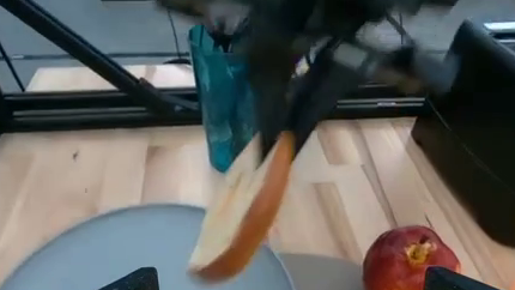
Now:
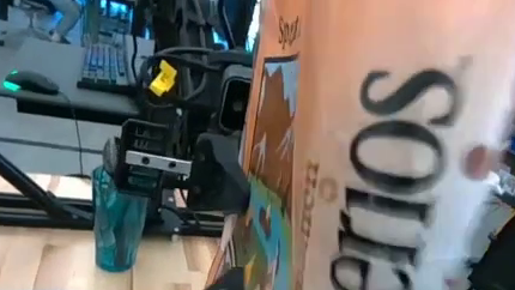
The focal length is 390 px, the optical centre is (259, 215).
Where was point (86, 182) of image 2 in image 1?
[185, 68]
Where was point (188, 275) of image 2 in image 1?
[330, 170]
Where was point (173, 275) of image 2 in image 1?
[310, 172]
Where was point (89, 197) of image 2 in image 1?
[191, 83]
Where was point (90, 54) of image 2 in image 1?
out of view
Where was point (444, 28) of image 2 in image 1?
out of view
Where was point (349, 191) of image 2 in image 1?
moved
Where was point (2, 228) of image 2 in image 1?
[101, 132]
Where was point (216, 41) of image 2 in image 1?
out of view
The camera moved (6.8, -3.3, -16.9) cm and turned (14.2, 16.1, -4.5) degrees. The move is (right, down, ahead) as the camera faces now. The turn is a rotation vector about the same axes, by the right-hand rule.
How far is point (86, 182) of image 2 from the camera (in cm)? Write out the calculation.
In image 1: (185, 68)
Lens distortion: small
Corrected for the turn = (185, 68) rotated by (-14.2, -16.1, 4.5) degrees = (79, 153)
Disparity in y = 153 - 182 = -29 px
Pixels from centre = 153 - 215 = -62 px
Depth = (focal length * move down - pixels from centre * move ahead) / disparity = (390 * (-3.3) - (-62) * (-16.9)) / (-29) = (-1287 - 1047.8) / (-29) = -2334.8 / (-29) = 80.5 cm
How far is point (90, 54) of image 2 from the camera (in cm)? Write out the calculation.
In image 1: out of view, so can't triangulate
Depth: about 128.2 cm
